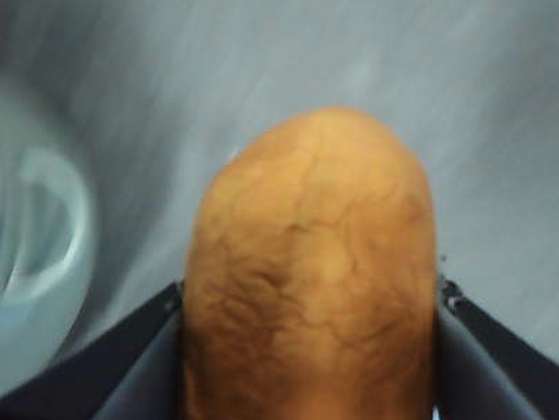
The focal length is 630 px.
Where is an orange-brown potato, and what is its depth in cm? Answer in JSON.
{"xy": [308, 281], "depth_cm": 9.7}
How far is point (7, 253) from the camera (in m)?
0.303
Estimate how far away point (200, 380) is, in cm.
10.6
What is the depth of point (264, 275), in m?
0.099
